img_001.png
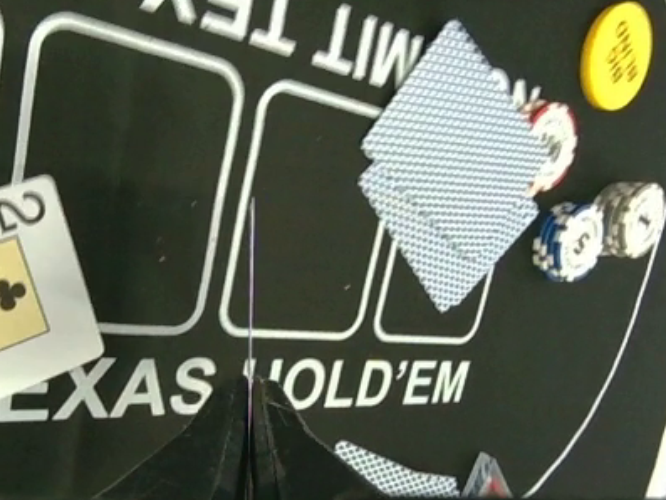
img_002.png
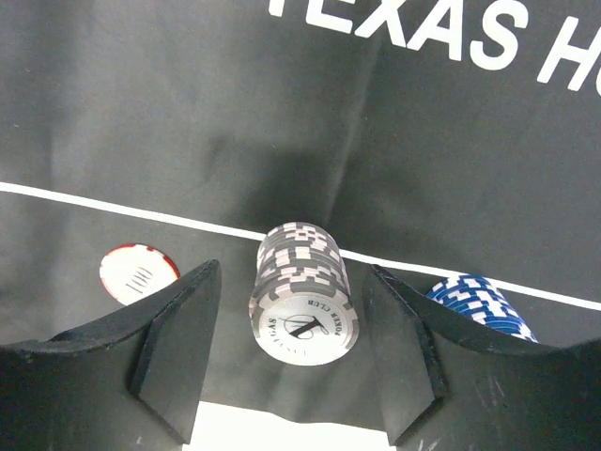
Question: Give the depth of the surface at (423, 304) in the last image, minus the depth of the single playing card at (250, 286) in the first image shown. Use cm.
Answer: -14.7

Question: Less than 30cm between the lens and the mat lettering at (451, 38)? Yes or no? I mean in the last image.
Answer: yes

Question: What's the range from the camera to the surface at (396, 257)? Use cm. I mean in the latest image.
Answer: 18.0

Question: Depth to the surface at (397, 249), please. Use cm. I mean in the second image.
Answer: 17.8

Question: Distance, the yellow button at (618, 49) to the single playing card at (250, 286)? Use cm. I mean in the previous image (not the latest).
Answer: 22.8

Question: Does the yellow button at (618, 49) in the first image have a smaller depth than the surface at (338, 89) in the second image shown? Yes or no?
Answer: no

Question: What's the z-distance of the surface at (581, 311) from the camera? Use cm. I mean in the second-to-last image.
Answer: 39.3

